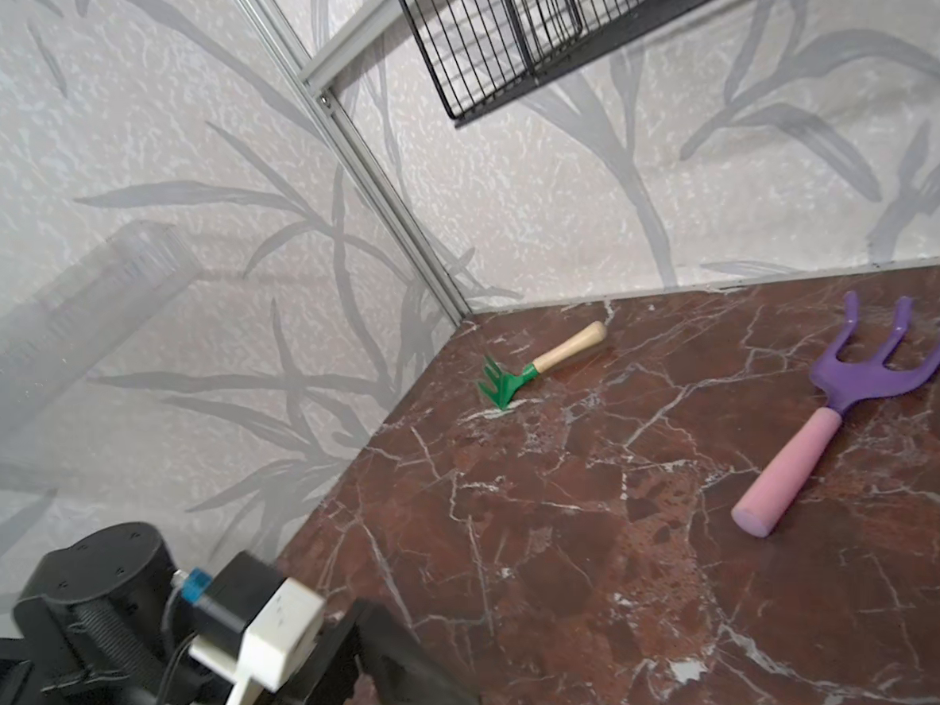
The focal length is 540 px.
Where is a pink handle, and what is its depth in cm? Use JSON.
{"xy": [777, 486], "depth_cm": 36.4}
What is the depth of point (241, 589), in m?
0.23
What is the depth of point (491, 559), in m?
0.50
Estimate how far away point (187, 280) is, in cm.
70.8
